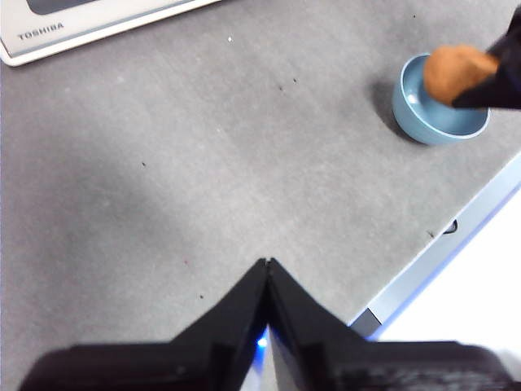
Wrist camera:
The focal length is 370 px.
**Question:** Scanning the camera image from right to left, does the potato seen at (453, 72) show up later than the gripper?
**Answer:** No.

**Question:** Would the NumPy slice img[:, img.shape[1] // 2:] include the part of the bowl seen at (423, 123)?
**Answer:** Yes.

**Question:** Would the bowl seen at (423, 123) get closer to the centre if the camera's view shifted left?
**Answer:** No.

